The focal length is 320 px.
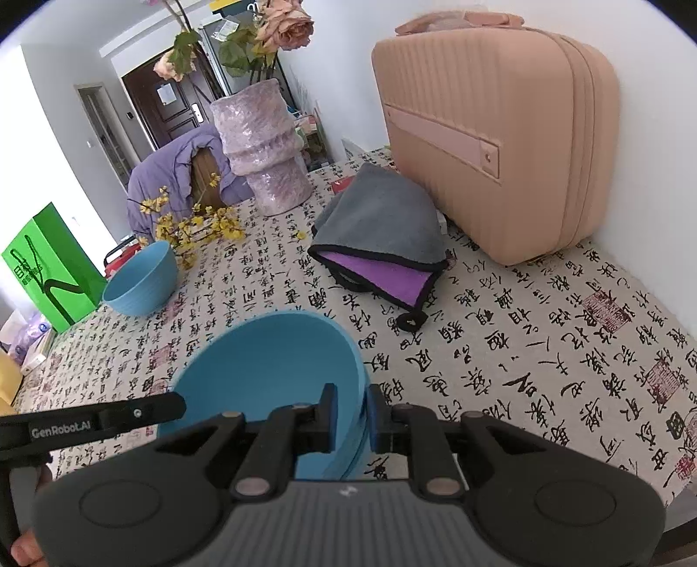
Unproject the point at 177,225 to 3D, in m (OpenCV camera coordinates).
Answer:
(-0.318, -0.165, 0.521)

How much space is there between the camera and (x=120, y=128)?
2.794 metres

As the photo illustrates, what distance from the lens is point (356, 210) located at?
36.9 centimetres

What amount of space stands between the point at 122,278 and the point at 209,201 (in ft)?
2.380

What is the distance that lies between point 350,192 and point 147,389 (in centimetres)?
36.3

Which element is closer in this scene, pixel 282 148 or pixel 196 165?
pixel 282 148

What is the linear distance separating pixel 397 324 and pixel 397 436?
0.703 ft

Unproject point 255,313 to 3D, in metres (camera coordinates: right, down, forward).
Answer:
(-0.115, -0.002, 0.383)

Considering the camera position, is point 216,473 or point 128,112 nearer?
point 216,473

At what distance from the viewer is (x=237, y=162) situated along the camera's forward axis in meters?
0.487

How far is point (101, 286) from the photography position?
612 millimetres

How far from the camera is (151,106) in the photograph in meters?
3.252

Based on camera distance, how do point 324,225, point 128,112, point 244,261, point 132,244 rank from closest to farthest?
1. point 324,225
2. point 244,261
3. point 132,244
4. point 128,112

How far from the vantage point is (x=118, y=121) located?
2.733m

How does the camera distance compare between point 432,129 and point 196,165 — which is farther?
point 196,165

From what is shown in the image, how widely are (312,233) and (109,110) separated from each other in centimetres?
431.7

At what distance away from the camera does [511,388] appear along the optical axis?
0.756 feet

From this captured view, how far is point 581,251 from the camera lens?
30.3 centimetres

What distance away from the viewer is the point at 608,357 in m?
0.215

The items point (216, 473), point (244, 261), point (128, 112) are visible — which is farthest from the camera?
point (128, 112)

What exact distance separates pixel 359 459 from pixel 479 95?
26.5cm

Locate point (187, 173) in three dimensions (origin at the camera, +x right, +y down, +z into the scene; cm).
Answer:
(-61.2, -53.3, 103.0)

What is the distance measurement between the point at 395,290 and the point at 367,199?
130 millimetres
